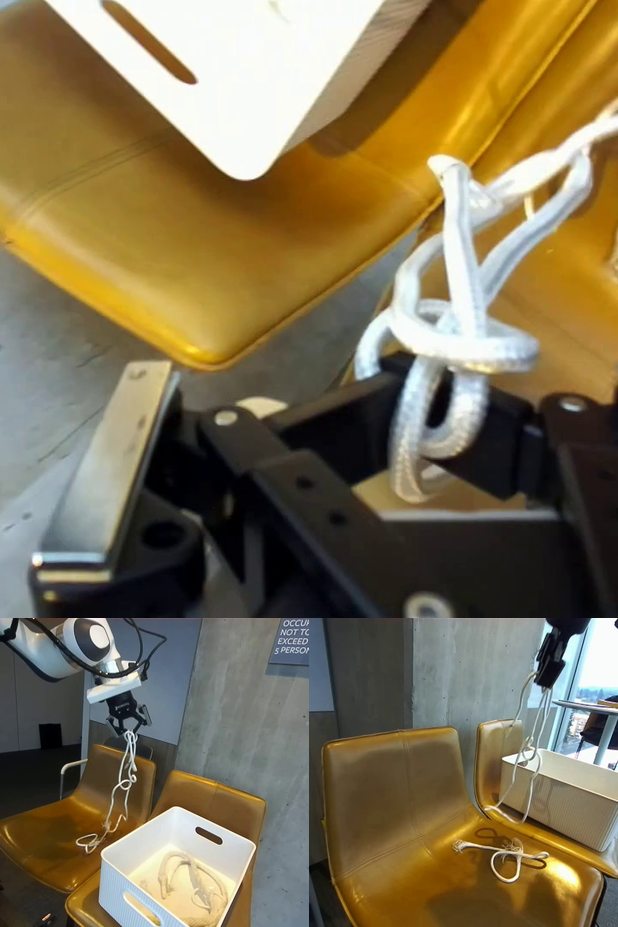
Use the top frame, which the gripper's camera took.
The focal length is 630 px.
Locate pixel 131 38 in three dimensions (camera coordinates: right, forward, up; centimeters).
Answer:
(-13.0, 45.6, 19.8)

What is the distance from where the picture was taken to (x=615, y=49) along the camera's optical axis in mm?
452

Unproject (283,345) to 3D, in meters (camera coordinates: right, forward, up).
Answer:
(-0.031, 0.758, -0.044)

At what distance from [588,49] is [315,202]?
0.733 feet

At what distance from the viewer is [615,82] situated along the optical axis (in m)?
0.461

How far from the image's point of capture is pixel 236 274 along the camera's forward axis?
1.432 ft

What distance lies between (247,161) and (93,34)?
153 millimetres

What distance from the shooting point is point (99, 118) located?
49.9cm

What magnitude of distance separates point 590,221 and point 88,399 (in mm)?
457

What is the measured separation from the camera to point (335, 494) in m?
0.093

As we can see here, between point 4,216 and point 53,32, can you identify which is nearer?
point 4,216

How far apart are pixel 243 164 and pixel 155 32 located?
155 mm

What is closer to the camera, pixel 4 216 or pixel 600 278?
pixel 4 216

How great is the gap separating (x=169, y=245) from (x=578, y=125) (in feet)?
1.041

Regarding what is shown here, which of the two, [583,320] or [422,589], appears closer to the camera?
[422,589]

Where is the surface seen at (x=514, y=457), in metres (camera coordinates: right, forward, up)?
(0.044, 0.139, -0.032)

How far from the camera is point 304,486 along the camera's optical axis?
9.6 centimetres

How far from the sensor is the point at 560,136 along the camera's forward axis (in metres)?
0.490

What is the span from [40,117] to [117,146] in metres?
0.061

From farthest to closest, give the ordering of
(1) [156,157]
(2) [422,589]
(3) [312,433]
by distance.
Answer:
(1) [156,157] > (3) [312,433] > (2) [422,589]

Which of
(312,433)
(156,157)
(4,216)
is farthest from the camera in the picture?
(156,157)

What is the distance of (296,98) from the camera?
1.337ft

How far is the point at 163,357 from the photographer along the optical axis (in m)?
0.640
